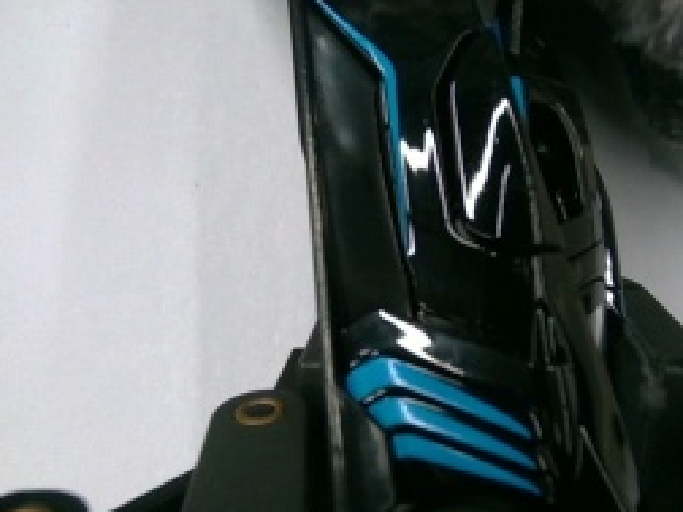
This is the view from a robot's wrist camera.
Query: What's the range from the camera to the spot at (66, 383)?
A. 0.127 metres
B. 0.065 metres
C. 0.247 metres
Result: A
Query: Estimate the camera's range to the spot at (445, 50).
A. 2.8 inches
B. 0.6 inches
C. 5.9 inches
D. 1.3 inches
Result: A
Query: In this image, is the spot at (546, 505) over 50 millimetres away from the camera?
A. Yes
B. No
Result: A
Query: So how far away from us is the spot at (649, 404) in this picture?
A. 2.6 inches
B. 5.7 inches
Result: A
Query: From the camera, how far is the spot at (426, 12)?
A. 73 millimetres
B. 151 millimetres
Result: A
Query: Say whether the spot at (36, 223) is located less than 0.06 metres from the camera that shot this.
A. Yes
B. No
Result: B
